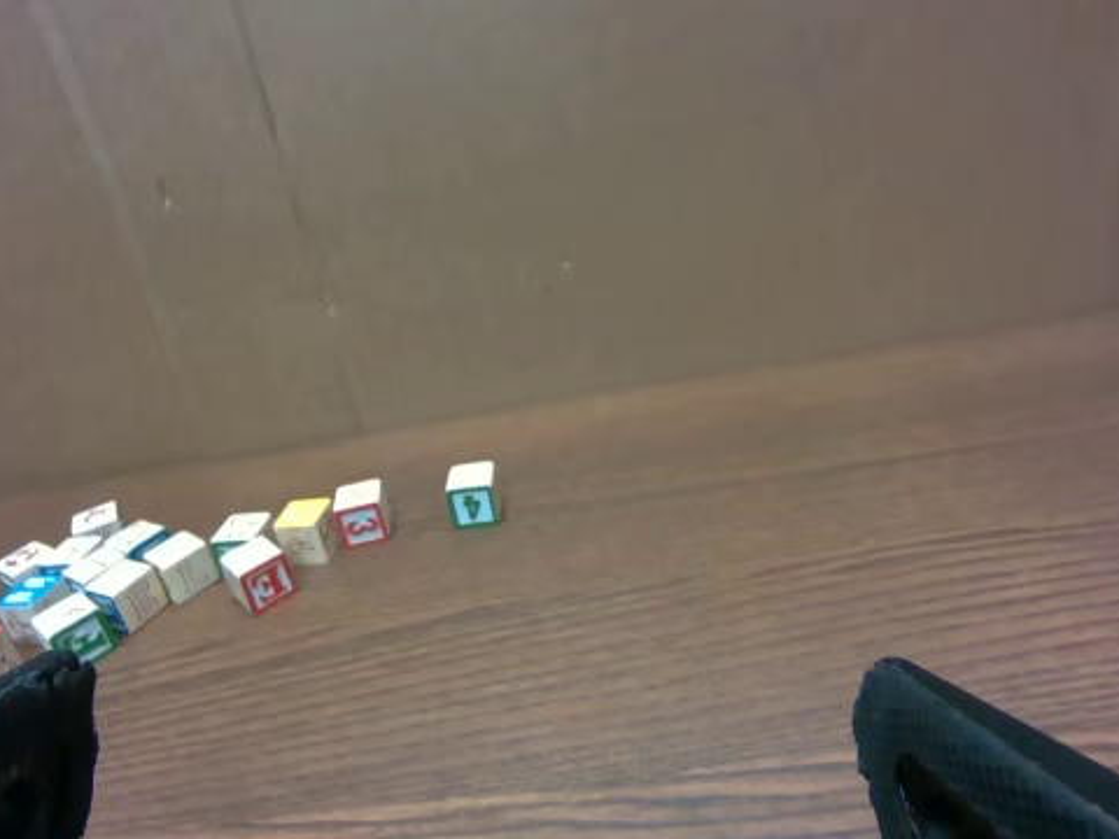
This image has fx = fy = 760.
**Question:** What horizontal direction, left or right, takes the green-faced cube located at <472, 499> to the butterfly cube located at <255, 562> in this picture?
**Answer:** left

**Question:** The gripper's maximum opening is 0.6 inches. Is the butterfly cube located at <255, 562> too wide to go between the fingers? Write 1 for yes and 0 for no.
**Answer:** 1

